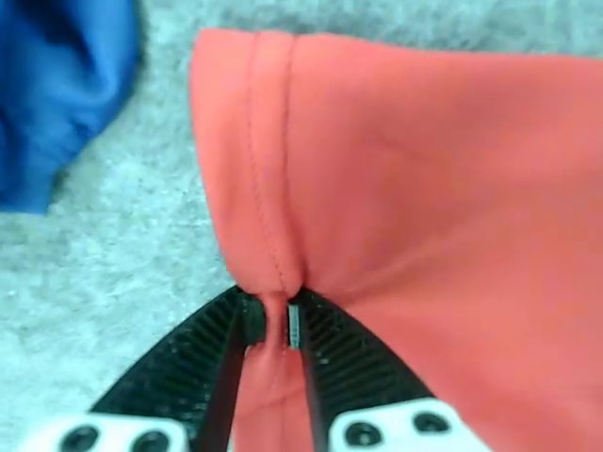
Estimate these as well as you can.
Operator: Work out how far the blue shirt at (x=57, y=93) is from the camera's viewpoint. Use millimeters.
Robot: 75 mm
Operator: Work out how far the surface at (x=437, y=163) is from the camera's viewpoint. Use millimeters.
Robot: 93 mm
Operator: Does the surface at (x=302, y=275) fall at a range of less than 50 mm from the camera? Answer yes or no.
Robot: no
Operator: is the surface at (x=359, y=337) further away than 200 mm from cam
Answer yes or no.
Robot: no
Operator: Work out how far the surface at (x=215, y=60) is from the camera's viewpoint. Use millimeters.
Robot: 81 mm
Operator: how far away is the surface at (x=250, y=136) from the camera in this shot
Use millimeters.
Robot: 87 mm
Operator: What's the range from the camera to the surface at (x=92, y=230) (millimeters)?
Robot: 105 mm
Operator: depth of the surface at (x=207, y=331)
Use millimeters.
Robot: 100 mm
